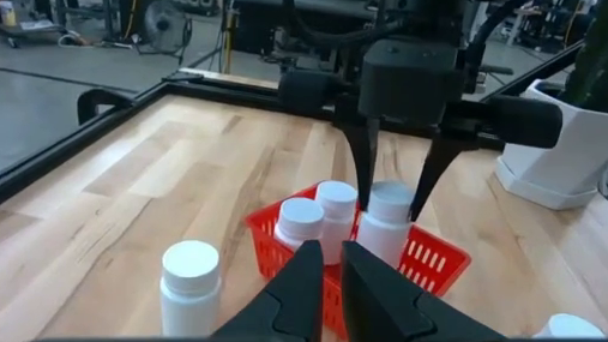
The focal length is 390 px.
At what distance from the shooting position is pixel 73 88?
9.957 ft

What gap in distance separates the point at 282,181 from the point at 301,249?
15.38 inches

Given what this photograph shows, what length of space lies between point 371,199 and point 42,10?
4.82 m

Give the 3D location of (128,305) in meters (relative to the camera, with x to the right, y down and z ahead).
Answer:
(-0.135, 0.103, 0.290)

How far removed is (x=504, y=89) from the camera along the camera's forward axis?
0.65 m

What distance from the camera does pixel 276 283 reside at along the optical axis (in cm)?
7.6

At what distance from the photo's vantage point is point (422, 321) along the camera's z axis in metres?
0.06

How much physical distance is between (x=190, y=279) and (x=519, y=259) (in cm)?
35.0

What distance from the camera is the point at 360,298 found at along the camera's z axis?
0.08 meters

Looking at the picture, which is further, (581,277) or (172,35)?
(172,35)

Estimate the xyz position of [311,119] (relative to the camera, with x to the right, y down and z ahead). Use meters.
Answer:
(0.012, -0.090, 0.693)

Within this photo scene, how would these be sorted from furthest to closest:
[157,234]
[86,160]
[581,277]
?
1. [86,160]
2. [581,277]
3. [157,234]

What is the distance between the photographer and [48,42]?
3.99 meters

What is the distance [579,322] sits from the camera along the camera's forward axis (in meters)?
0.24

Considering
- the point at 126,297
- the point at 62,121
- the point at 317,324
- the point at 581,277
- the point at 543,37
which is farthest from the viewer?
the point at 543,37

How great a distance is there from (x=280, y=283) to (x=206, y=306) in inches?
7.57

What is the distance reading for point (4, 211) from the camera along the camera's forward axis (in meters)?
0.36

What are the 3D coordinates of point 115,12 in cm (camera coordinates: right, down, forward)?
(-194.8, -163.1, 402.5)

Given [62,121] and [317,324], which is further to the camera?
[62,121]

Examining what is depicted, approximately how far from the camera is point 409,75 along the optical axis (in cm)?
21.0

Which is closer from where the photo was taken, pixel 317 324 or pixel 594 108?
pixel 317 324

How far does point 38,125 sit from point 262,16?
2072 mm

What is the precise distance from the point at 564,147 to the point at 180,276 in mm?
479
